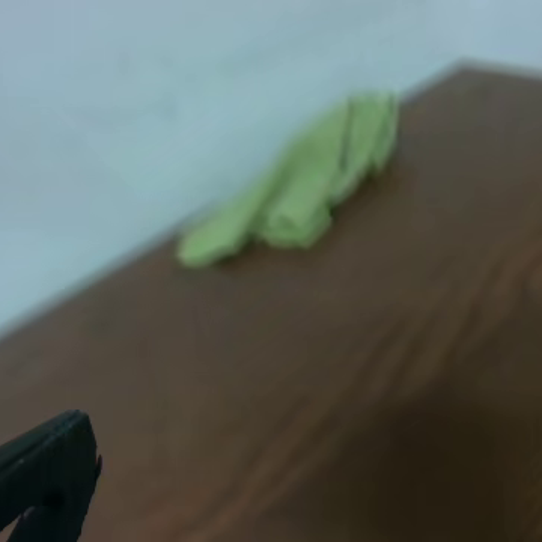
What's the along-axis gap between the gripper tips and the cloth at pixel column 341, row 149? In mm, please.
407 millimetres
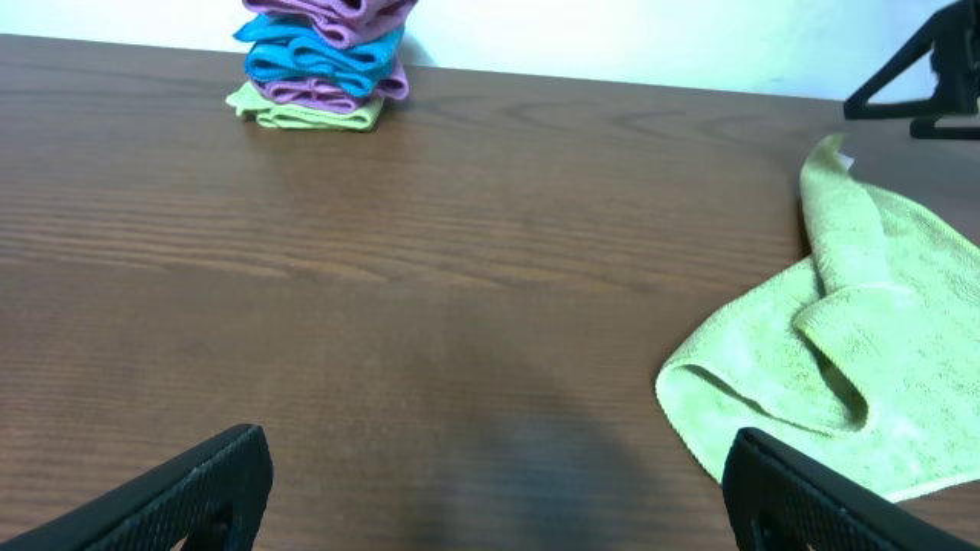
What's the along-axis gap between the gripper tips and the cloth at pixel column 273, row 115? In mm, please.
381 millimetres
